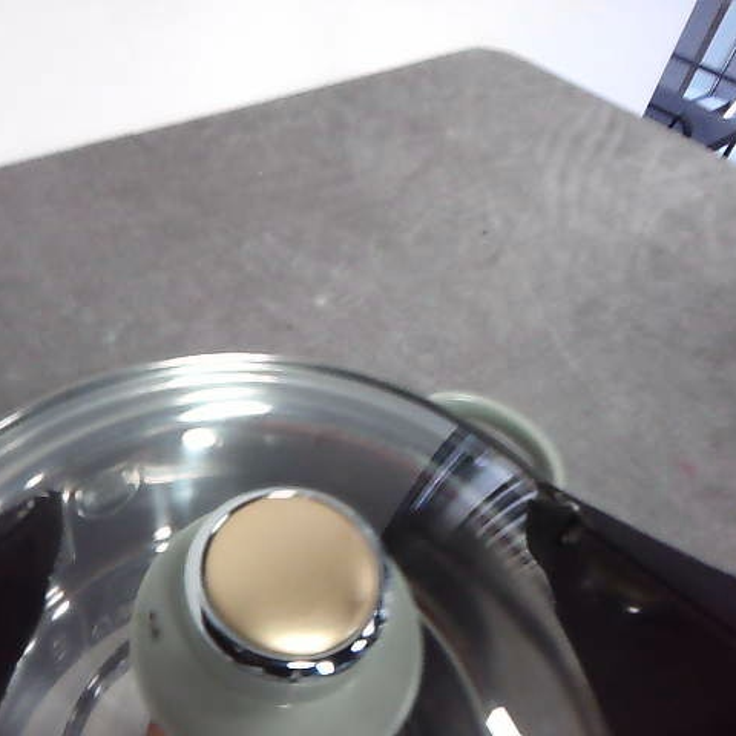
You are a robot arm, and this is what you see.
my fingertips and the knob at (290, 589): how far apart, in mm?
Close to 26 mm.
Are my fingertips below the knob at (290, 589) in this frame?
No.
